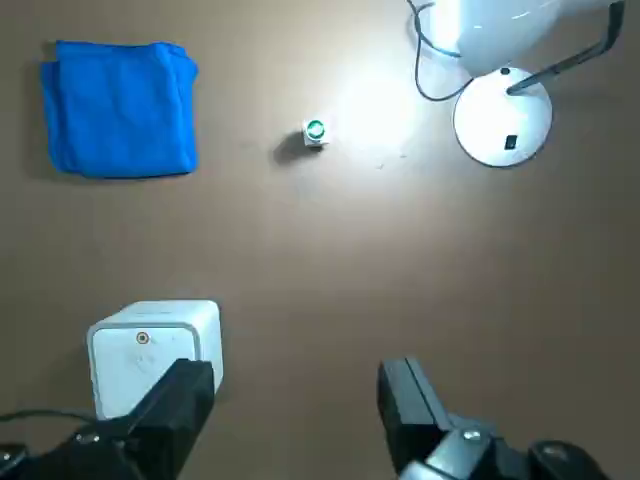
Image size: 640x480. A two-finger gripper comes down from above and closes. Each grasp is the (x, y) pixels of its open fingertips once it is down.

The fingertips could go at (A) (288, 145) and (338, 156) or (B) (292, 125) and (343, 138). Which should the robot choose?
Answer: B

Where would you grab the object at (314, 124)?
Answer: [[296, 136], [335, 129]]

